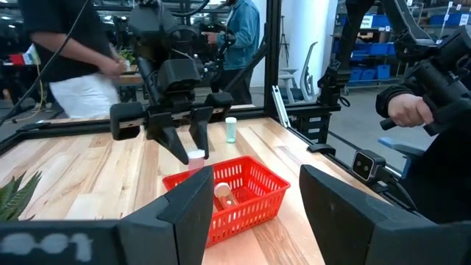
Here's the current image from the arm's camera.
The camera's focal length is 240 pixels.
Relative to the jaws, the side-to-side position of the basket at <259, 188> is 1.0 in right.
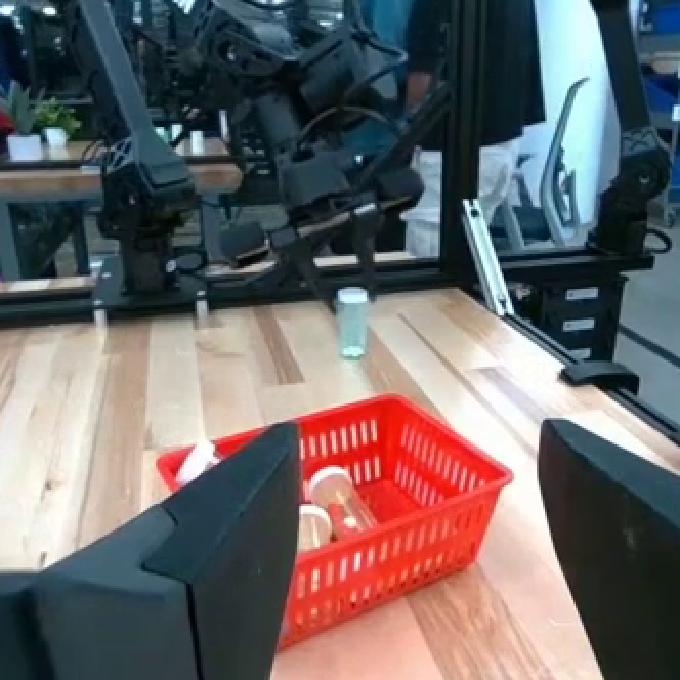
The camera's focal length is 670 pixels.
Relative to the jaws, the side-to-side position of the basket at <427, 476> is 1.0 in right.
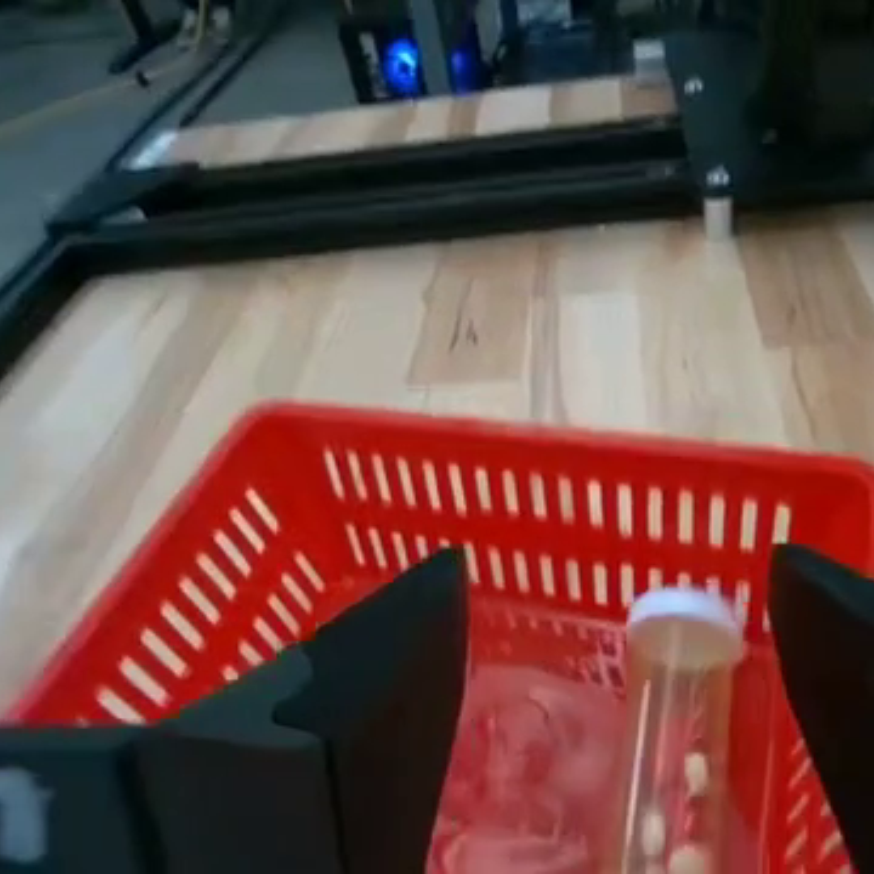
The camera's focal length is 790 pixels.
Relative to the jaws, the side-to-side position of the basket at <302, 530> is 3.0 in left.
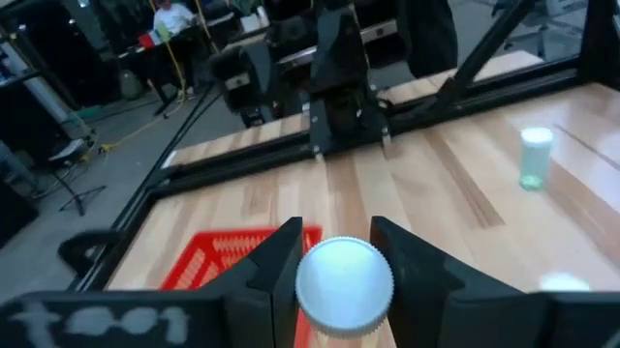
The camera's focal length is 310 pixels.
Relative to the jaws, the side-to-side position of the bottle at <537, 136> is 8.2 in right.
